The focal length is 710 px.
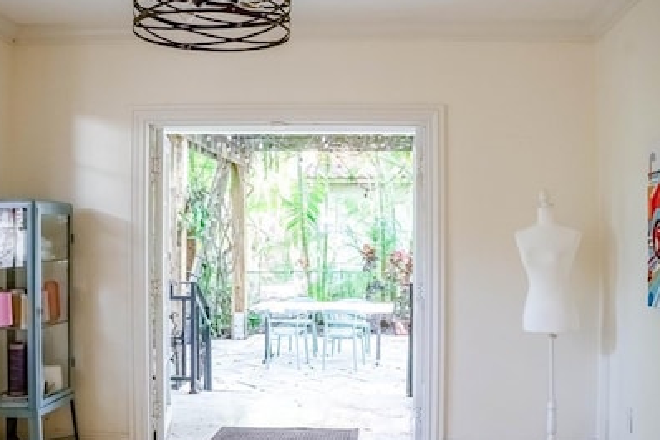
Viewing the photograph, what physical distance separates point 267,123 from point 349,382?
3118mm

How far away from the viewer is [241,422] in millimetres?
4967

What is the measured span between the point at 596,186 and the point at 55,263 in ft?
10.1

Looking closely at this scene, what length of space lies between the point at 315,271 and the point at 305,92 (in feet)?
17.9

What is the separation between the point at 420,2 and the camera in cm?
379

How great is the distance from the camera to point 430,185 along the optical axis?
4112 millimetres

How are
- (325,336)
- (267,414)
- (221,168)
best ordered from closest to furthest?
1. (267,414)
2. (325,336)
3. (221,168)

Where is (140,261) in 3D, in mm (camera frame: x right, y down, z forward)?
(-1117, 244, 4132)

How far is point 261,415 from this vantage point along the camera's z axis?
17.0 feet

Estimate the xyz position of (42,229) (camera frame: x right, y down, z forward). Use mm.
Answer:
(-1546, 53, 3759)

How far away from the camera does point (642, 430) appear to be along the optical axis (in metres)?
3.34

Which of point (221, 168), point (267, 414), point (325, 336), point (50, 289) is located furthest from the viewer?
point (221, 168)

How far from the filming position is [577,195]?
410 cm

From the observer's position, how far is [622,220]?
146 inches

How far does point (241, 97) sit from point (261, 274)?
554cm

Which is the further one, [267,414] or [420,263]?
[267,414]

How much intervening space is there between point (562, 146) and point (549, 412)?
1.47 m

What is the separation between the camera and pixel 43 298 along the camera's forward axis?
149 inches

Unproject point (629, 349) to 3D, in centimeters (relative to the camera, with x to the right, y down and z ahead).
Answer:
(148, 64, 359)

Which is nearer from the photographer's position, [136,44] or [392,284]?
[136,44]

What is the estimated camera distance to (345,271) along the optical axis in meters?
9.45

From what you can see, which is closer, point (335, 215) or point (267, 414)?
point (267, 414)

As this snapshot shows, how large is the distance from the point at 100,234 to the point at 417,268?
1873 mm
